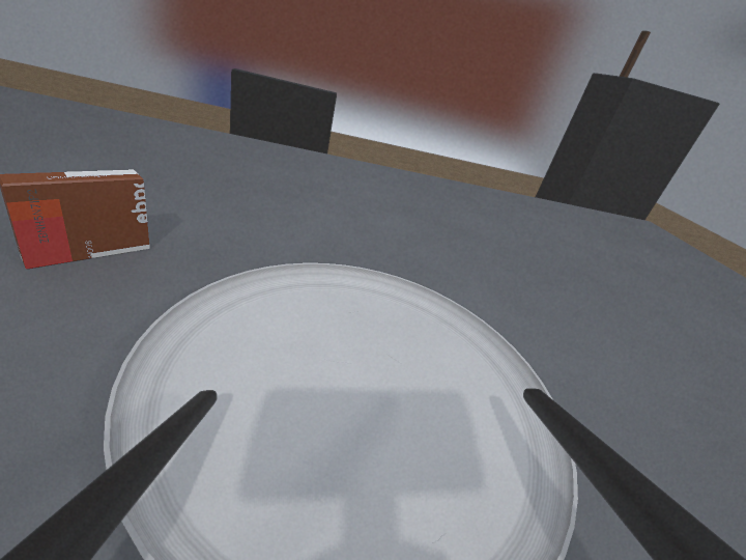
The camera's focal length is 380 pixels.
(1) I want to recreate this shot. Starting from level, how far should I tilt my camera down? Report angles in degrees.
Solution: 31 degrees.
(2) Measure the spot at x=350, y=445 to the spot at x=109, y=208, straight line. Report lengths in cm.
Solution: 17 cm.
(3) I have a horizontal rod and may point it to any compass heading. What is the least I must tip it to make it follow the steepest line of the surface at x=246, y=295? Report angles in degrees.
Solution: 21 degrees.
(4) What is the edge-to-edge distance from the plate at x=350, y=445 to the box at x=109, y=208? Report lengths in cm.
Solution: 6 cm.
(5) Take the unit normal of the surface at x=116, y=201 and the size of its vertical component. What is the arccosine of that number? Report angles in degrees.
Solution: 90 degrees.
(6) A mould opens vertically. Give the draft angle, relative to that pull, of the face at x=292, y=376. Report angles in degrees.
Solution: 90 degrees.
